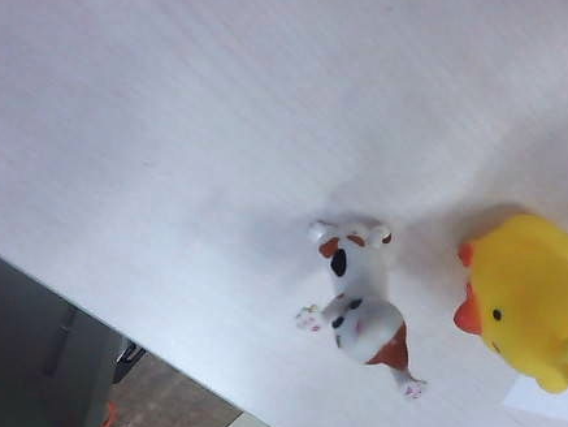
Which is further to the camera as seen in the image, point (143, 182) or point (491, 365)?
point (491, 365)

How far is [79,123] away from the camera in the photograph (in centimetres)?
18.1

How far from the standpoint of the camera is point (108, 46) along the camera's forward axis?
0.172 meters

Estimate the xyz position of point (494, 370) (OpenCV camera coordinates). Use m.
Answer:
(0.082, 0.061, 0.224)

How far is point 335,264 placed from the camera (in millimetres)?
181

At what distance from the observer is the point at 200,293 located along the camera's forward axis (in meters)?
0.207

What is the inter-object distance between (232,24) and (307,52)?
0.023 meters

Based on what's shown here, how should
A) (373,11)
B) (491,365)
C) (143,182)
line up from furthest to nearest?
(491,365) > (143,182) > (373,11)

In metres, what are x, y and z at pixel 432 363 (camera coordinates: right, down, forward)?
(0.057, 0.057, 0.222)

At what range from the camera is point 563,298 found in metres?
0.159

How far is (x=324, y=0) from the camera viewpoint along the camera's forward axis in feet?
0.550

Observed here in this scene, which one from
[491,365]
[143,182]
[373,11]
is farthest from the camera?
[491,365]

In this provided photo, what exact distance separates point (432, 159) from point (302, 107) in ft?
0.147

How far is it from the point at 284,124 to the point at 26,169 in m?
0.081

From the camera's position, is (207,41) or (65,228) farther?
(65,228)

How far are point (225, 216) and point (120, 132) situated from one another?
0.136ft

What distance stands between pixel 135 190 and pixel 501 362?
5.87 inches

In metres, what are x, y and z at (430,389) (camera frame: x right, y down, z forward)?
(0.058, 0.069, 0.228)

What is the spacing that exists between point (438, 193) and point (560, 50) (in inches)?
2.15

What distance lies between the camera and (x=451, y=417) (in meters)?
0.234

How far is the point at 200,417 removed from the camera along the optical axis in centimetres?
126.8

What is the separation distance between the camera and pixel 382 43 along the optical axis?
17.3 centimetres
